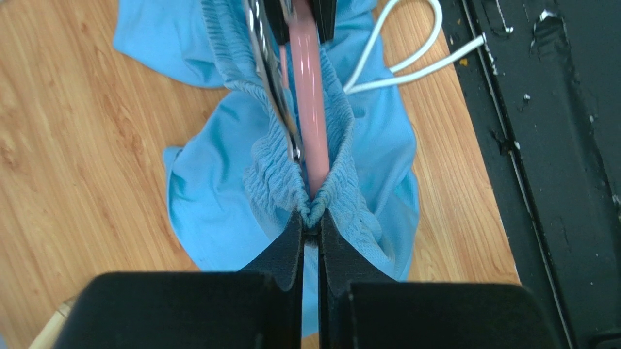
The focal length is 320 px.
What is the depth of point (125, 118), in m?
0.376
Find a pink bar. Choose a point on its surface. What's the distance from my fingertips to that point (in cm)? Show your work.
Where the fingertips would meet: pixel (313, 217), depth ≈ 14.9 cm
Pink bar: pixel (302, 25), depth ≈ 12.6 cm
Forward = object depth - fingertip depth = 12.6 - 14.9 = -2.3 cm
Right of the fingertips ≈ -0.4 cm
Down from the fingertips ≈ -8.0 cm
Straight-line distance = √(forward² + right² + down²) = √((-2.3)² + (-0.4)² + (-8.0)²) = 8.3 cm
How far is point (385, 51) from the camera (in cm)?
30.9
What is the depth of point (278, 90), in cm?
13.9
